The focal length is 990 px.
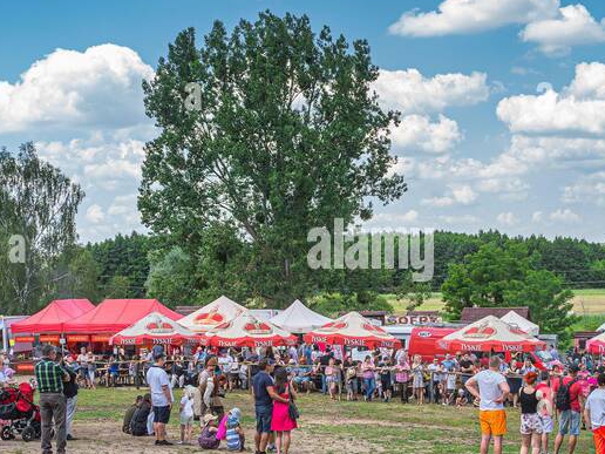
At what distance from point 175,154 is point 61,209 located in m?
20.0

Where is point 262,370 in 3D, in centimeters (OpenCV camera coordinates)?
(-64, 228, 1571)

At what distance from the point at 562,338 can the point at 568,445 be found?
41142mm

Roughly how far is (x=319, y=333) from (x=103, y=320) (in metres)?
8.24

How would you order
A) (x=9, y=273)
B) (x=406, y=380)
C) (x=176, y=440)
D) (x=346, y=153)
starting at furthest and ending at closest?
1. (x=9, y=273)
2. (x=346, y=153)
3. (x=406, y=380)
4. (x=176, y=440)

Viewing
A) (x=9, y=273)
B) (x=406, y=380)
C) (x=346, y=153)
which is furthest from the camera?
(x=9, y=273)

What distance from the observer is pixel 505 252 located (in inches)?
2411

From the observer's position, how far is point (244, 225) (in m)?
48.8

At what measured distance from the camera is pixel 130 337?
3303cm

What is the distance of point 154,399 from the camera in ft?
59.0

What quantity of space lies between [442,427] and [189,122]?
3124cm

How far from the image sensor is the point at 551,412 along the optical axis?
15.7 m

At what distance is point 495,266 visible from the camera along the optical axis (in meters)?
60.6

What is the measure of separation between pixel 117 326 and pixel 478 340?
13.8 meters

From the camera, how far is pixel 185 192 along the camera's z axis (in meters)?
49.2

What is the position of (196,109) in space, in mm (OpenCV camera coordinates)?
(-5207, -5769, 50211)

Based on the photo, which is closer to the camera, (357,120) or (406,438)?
(406,438)

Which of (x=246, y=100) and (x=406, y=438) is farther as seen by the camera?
(x=246, y=100)

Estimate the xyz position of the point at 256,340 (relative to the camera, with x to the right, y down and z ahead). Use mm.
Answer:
(-1429, 3557, 30848)

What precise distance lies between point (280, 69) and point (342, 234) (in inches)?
346

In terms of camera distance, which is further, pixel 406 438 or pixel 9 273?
pixel 9 273

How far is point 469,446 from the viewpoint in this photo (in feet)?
58.3

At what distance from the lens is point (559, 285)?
61.2 m
